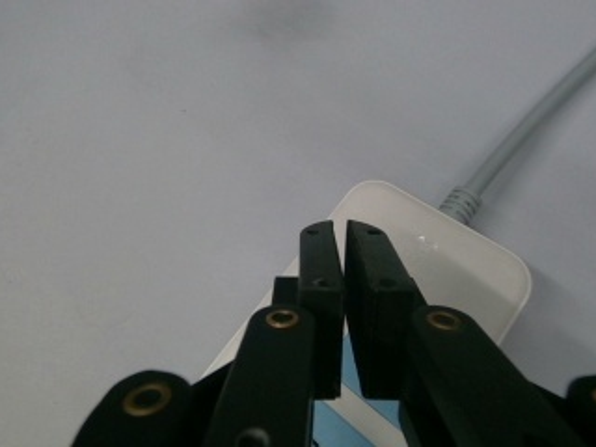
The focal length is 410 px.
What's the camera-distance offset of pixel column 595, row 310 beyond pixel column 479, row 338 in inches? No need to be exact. 3 in
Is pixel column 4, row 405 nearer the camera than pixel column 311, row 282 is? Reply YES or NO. NO
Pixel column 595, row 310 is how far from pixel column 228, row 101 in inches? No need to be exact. 7 in
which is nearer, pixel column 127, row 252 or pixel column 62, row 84 pixel column 127, row 252
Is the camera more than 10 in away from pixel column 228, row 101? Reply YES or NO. NO
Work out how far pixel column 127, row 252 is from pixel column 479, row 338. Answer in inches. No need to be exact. 7 in
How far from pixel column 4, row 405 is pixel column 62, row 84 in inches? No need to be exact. 7 in
